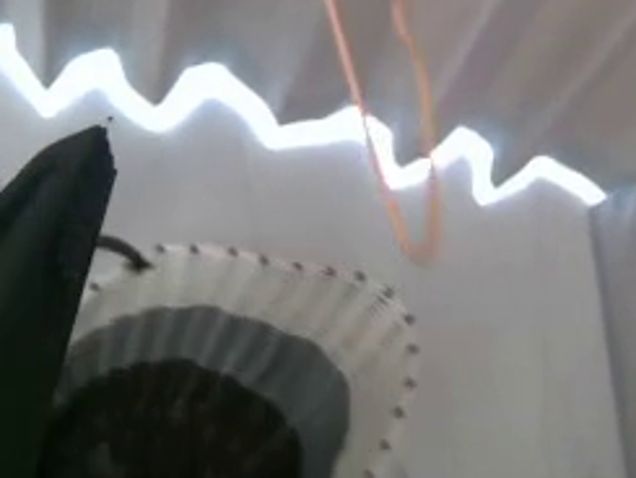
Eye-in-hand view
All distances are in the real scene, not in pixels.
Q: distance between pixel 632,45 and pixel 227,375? 76 centimeters
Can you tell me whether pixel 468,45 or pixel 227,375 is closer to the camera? Pixel 227,375
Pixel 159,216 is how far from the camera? 131 centimeters
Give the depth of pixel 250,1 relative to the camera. 123 centimeters
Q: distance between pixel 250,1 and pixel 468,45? 33 centimeters
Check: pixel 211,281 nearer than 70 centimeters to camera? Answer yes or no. No
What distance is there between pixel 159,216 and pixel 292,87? 29 centimeters
